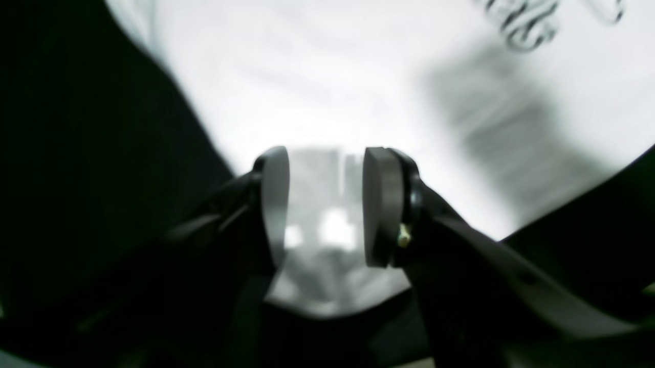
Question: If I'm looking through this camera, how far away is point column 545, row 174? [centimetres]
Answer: 15.7 cm

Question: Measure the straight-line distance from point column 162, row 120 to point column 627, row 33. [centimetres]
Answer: 30.2 cm

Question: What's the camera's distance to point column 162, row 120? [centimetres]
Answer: 20.8 cm

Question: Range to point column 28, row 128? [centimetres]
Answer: 23.5 cm

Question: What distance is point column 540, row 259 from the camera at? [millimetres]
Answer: 156 mm

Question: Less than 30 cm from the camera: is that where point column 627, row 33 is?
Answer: Yes

